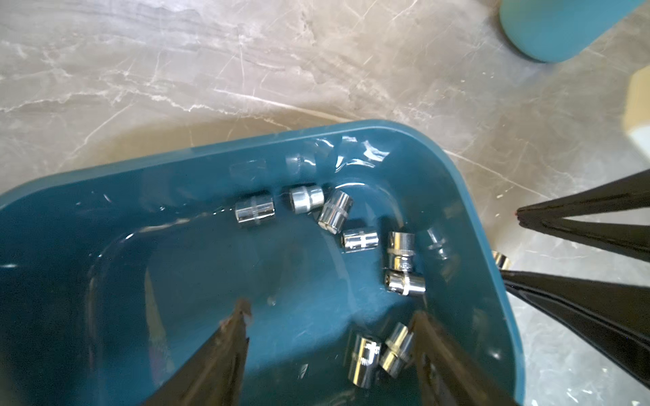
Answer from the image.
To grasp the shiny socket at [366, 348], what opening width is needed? approx. 0.017m
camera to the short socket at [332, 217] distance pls approx. 0.162m
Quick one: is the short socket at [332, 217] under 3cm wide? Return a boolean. true
